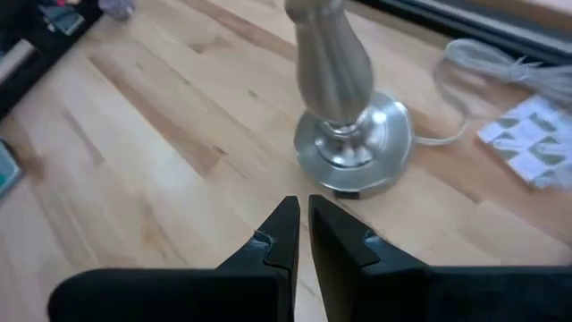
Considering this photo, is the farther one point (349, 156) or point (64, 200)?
point (64, 200)

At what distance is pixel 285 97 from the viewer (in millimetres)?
399

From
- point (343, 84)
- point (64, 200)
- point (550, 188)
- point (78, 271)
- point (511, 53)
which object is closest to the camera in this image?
point (343, 84)

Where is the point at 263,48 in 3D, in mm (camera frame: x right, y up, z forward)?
(-34, 170, 444)

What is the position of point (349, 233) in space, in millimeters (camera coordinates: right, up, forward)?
(16, -19, 75)

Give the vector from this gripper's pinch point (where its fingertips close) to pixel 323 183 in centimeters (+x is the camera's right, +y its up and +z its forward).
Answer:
(2.9, -0.6, 19.4)

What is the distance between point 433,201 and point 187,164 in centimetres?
31.4

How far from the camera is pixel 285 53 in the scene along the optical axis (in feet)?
1.401

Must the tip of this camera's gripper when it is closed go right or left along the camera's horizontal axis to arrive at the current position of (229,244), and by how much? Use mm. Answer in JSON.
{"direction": "left", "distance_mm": 78}

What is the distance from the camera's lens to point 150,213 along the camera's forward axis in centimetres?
40.1

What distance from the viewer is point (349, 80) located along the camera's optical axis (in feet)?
0.651

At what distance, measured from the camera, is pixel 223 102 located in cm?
43.0

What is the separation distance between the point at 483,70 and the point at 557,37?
0.081 meters

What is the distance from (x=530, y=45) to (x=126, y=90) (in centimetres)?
57.6

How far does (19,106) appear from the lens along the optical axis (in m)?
0.595

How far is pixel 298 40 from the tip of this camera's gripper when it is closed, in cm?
11.5

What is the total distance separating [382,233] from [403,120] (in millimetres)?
119

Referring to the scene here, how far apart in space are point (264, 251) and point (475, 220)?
284 mm

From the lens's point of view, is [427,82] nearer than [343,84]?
No

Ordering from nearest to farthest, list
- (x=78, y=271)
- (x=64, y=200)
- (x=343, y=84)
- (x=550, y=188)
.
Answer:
(x=343, y=84) → (x=550, y=188) → (x=78, y=271) → (x=64, y=200)

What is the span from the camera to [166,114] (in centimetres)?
45.8

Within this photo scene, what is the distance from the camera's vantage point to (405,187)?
309 millimetres

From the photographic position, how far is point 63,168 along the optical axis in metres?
0.489

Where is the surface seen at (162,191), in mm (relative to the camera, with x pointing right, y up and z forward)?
(-172, -44, 408)

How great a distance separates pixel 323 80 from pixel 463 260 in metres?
0.215

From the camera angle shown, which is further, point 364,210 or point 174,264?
point 174,264

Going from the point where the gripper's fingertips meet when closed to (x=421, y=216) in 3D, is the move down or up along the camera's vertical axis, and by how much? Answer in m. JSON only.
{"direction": "down", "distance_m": 0.038}
